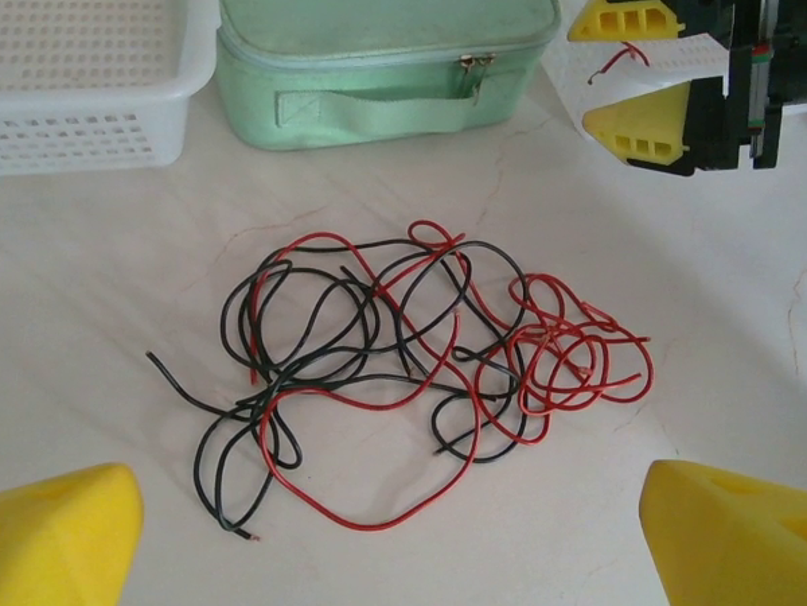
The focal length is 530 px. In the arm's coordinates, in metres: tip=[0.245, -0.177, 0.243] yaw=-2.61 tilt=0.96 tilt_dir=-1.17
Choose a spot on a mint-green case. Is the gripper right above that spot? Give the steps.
Mint-green case: at (336, 57)
Where the gripper would land: (317, 549)
Gap right in the picture ≈ -0.008 m (as if seen from straight overhead; perspective puts the point's pixel right of the landing spot)
Gap up in the picture ≈ 0.281 m
Picture right, in the arm's axes = (cos(yaw), sin(yaw)) = (cos(-2.61), sin(-2.61)) = (-0.862, -0.507)
Picture up, in the arm's axes = (-sin(yaw), cos(yaw)) = (0.507, -0.862)
Move = gap right × picture right + gap up × picture up = -0.008 × (-0.862, -0.507) + 0.281 × (0.507, -0.862) = (0.149, -0.238) m
Target = tip + move = (0.245, -0.177) + (0.149, -0.238) = (0.394, -0.415) m
Distance to move = √(0.149² + (-0.238)²) = 0.281 m
Lined up (within 0.02 m)? 0.281 ≥ 0.02, so no
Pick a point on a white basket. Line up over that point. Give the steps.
White basket: at (80, 65)
Where the gripper would land: (317, 549)
Gap right in the picture ≈ -0.203 m
Gap up in the picture ≈ 0.336 m
Picture right, in the arm's axes = (cos(yaw), sin(yaw)) = (cos(-2.61), sin(-2.61)) = (-0.862, -0.507)
Picture up, in the arm's axes = (-sin(yaw), cos(yaw)) = (0.507, -0.862)
Move = gap right × picture right + gap up × picture up = -0.203 × (-0.862, -0.507) + 0.336 × (0.507, -0.862) = (0.345, -0.187) m
Target = tip + move = (0.245, -0.177) + (0.345, -0.187) = (0.590, -0.364) m
Distance to move = √(0.345² + (-0.187)²) = 0.392 m
Lined up before moving (within 0.02 m)? 0.392 ≥ 0.02, so no
